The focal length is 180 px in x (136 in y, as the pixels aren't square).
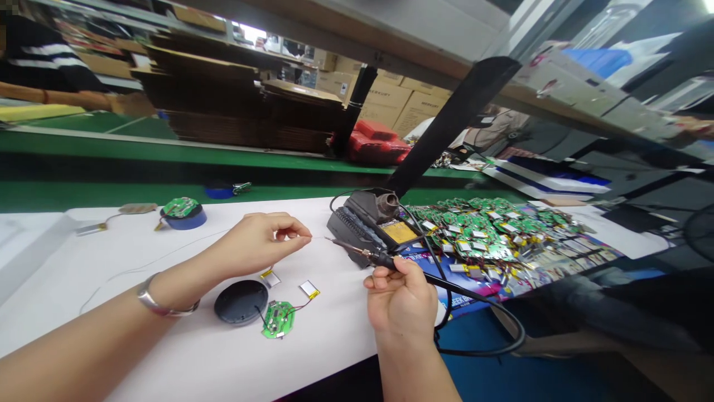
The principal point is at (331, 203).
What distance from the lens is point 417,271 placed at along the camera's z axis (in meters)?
0.201

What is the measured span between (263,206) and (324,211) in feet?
0.480

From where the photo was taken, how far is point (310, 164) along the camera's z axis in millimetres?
682

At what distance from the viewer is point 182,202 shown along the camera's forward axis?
0.319m

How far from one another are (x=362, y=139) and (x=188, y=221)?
68.4cm

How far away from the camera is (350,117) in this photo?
652mm

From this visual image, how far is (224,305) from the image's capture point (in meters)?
0.221

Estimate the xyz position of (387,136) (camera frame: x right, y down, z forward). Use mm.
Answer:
(245, -387, 766)

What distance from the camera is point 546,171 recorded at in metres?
0.906

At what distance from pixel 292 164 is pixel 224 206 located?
0.324 meters

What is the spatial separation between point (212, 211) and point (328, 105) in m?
0.601

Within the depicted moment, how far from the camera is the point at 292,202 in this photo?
44.0 centimetres

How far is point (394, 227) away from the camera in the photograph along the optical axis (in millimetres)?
308

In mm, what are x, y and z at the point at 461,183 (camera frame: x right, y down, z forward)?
(867, -177, 1170)

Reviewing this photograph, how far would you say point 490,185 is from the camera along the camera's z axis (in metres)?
1.044

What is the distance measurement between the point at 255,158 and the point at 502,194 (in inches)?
52.49

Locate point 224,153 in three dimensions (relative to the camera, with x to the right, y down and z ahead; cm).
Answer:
(-38.5, -24.1, 63.4)

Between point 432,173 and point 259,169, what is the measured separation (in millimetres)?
912
